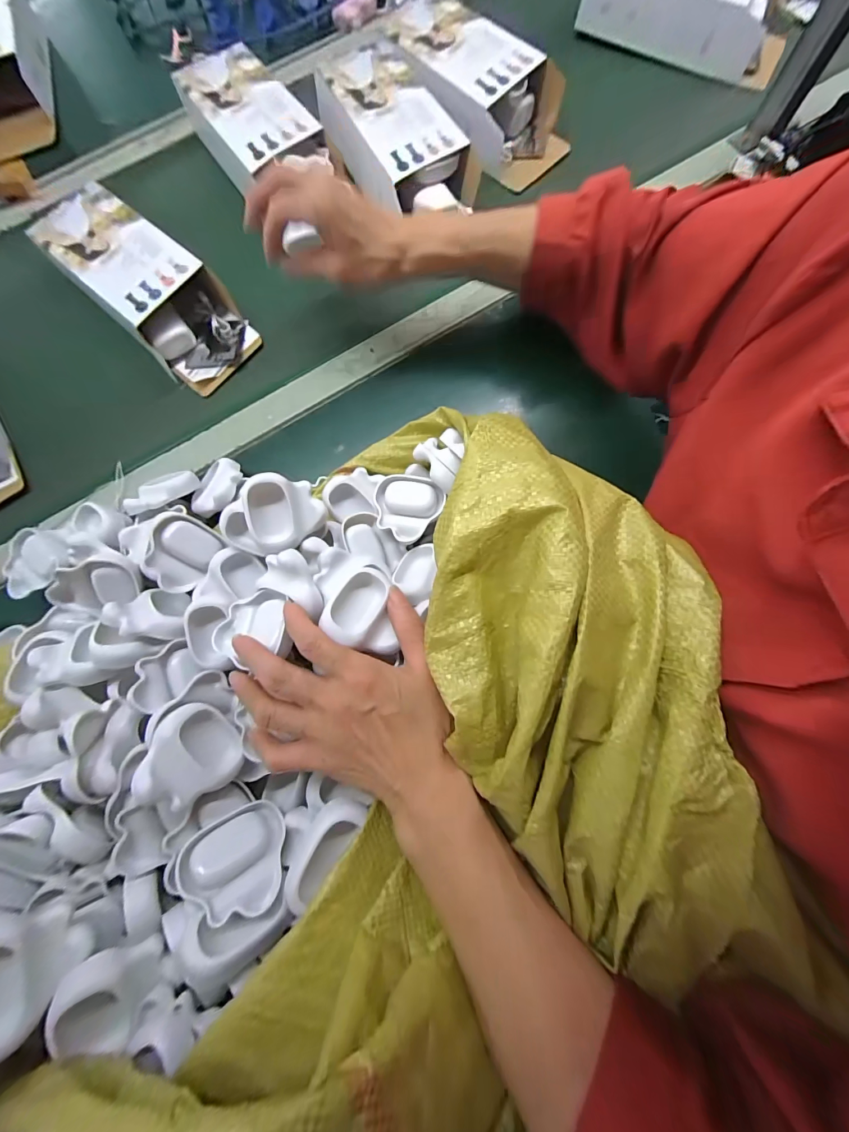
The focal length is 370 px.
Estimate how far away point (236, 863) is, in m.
0.23
